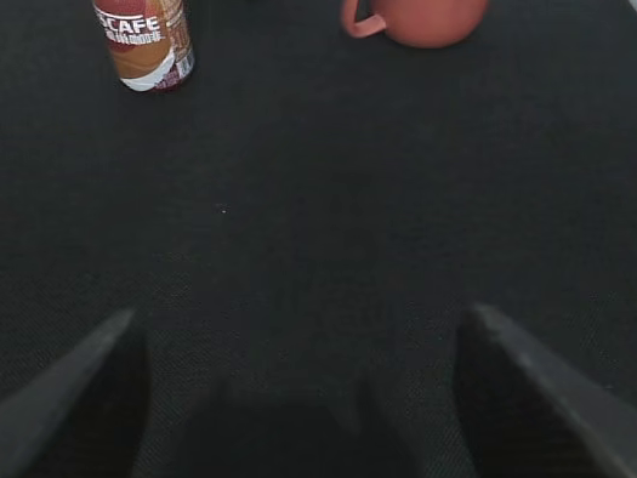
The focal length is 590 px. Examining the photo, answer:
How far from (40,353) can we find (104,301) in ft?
0.113

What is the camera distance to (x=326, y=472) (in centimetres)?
23.4

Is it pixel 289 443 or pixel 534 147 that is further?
pixel 534 147

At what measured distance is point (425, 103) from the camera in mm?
356

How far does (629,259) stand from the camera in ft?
0.960

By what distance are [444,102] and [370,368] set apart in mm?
177

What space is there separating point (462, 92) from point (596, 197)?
0.100m

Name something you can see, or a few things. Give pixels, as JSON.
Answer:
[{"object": "reddish mug", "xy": [424, 1]}]

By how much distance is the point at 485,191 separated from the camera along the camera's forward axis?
31.6cm

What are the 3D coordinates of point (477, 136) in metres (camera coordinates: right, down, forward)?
(0.090, -0.058, 0.340)

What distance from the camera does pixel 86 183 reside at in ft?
1.052

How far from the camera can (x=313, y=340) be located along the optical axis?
0.266 m

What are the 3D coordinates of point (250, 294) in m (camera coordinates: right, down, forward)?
(-0.032, 0.026, 0.280)

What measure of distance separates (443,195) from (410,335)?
0.277 feet

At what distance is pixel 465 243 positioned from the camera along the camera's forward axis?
11.68 inches

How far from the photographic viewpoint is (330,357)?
0.261 m
